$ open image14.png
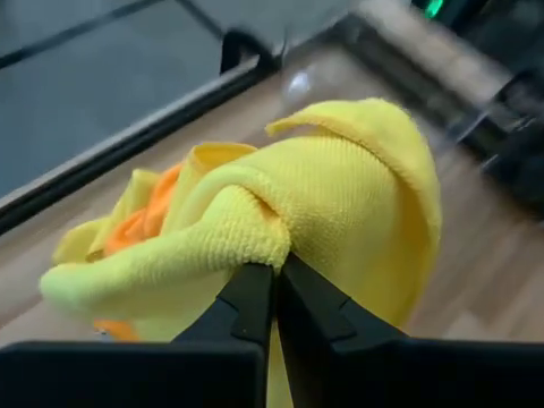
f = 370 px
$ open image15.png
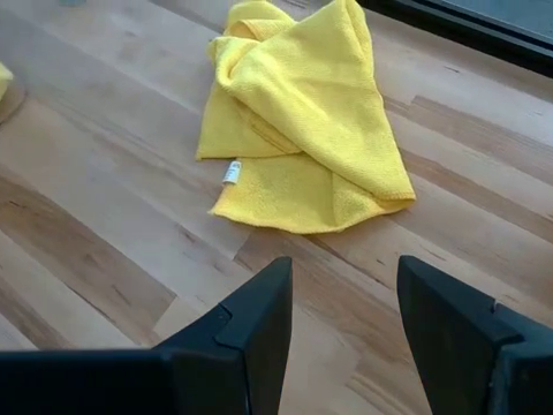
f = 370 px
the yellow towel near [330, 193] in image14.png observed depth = 118 mm
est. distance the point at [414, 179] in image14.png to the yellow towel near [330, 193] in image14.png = 40 mm
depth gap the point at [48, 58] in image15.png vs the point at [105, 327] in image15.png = 126 mm
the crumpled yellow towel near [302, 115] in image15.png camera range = 291 mm
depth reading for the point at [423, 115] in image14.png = 590 mm
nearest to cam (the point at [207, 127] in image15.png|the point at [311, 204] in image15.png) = the point at [311, 204] in image15.png
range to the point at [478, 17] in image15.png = 319 mm
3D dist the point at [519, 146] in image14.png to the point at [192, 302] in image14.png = 574 mm
